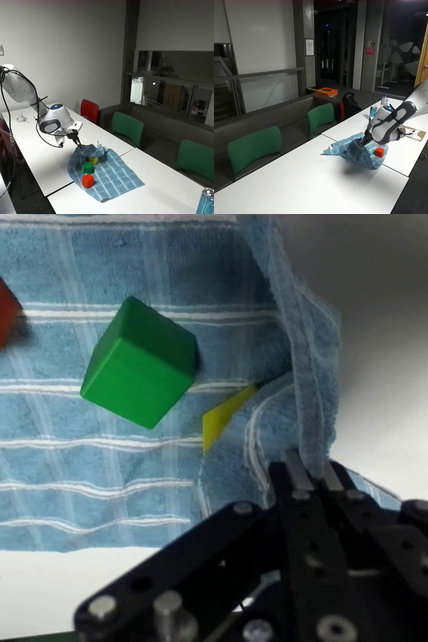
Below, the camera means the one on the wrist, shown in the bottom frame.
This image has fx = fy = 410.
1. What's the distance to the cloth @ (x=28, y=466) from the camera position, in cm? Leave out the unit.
36.1
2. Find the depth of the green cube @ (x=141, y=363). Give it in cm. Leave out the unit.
22.6
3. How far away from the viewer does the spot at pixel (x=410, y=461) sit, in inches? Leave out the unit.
14.6
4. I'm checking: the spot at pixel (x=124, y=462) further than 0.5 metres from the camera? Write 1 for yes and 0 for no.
0
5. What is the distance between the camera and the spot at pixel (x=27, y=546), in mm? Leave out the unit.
451
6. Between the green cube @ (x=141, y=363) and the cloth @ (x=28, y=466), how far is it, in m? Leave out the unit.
0.194
